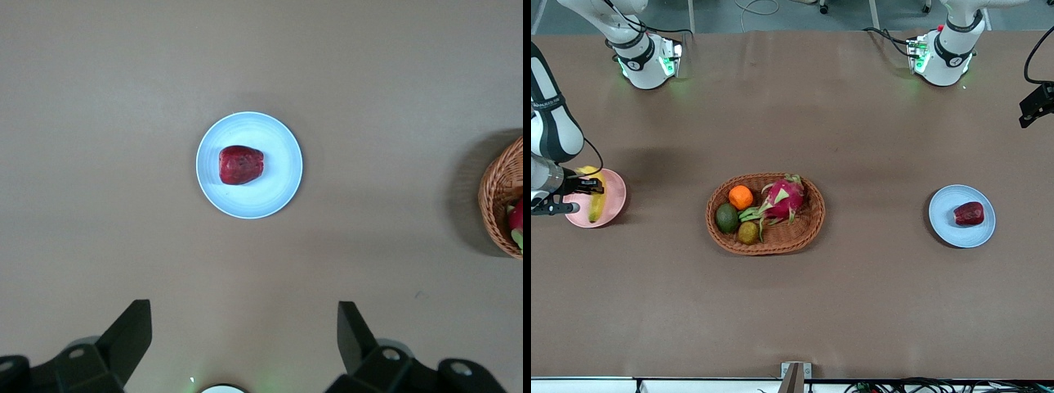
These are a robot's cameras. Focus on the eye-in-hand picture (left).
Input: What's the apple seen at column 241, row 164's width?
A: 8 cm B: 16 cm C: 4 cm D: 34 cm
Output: A
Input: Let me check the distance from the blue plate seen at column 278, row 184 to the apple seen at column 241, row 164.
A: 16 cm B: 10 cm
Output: B
